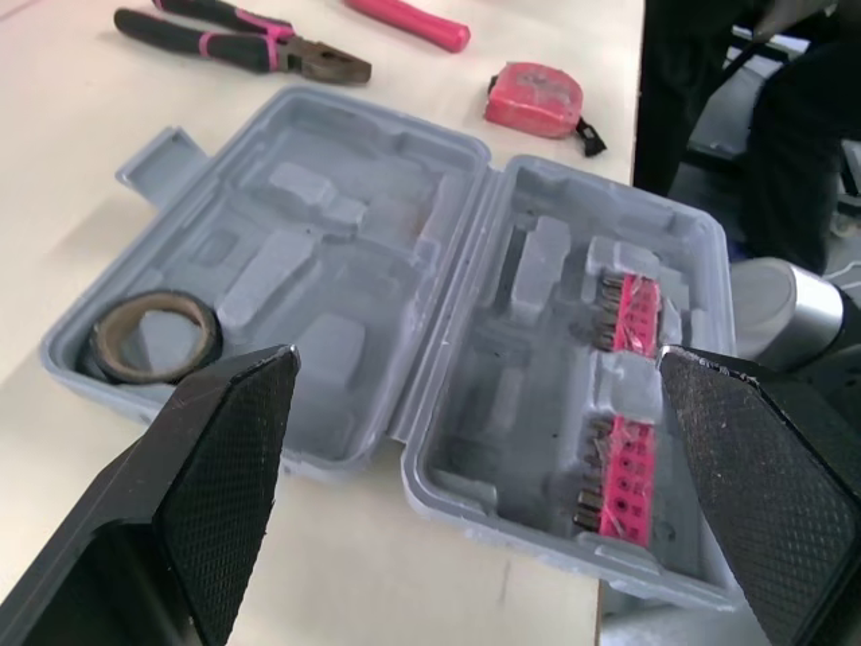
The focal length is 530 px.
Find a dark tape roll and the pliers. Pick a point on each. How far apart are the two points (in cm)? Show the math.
Dark tape roll: pixel (124, 315), depth ≈ 19.6 cm
Pliers: pixel (267, 46), depth ≈ 31.7 cm
Offset across the image ≈ 16.5 cm
Depth offset = 31.7 - 19.6 = 12.1 cm
Distance = √(offset across the image² + depth offset²) = √(16.5² + 12.1²) = 20.5 cm
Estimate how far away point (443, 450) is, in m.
0.186
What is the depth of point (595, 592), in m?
0.176
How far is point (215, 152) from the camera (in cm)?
27.3
